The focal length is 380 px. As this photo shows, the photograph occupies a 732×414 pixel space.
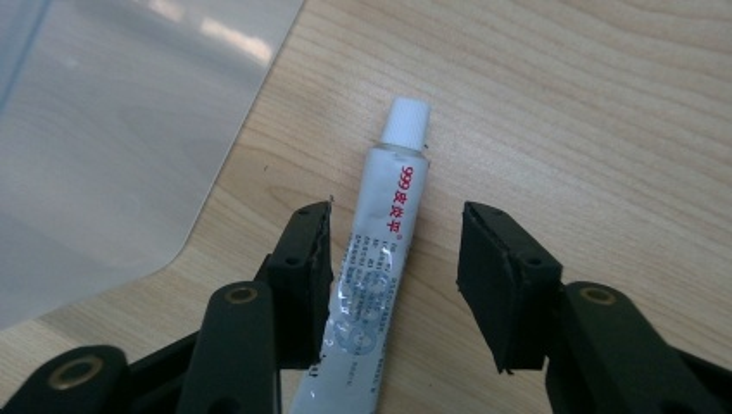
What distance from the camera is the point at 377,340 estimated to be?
12.8 centimetres

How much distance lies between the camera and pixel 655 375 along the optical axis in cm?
5.0

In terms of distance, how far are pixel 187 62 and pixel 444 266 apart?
127 mm

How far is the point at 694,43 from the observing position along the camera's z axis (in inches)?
5.20

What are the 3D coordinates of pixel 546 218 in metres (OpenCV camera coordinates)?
(0.067, 0.004, 0.138)

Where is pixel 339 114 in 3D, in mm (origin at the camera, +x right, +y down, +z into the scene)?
(-10, -35, 143)

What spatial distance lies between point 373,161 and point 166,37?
97mm

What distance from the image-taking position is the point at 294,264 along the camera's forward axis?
7.3 cm

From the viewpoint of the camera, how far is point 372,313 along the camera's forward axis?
127 millimetres

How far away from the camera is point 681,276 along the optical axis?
13.5 cm

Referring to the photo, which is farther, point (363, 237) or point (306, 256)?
point (363, 237)

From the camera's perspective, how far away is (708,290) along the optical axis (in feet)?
0.44

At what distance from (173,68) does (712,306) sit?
22.0 centimetres

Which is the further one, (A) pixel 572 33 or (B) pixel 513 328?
(A) pixel 572 33

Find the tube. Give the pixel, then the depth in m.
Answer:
(372, 266), 0.127 m

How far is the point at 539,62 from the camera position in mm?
136

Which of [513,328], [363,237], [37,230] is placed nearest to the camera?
[513,328]

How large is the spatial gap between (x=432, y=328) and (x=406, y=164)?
0.07 metres
